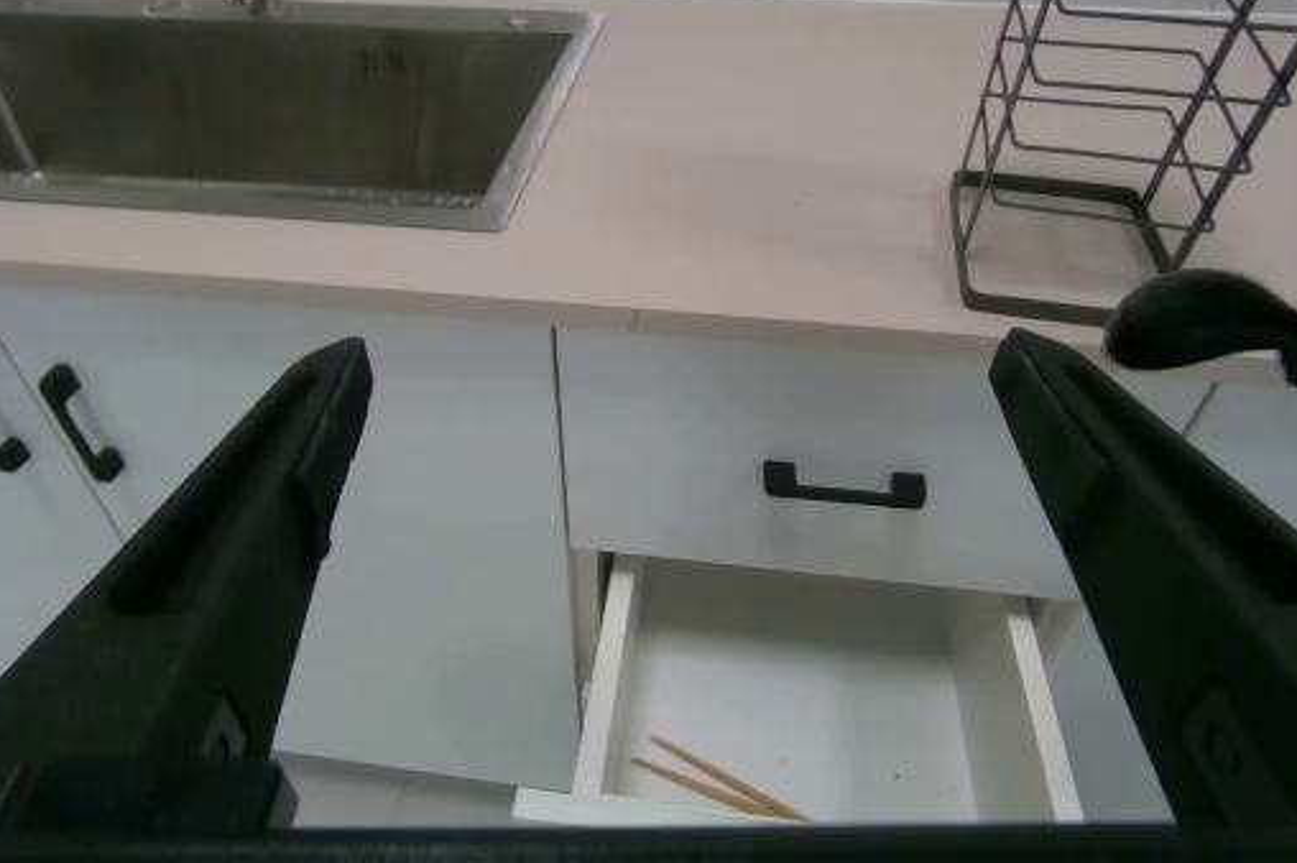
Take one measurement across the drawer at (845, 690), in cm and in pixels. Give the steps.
Actual size ≈ 31.8 cm
Edge pixels: (591, 690), (1048, 690)
Size in pixels = 1048 − 591 = 457 px
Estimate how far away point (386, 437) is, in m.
0.552
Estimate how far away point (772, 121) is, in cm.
63.2
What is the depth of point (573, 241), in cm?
49.3
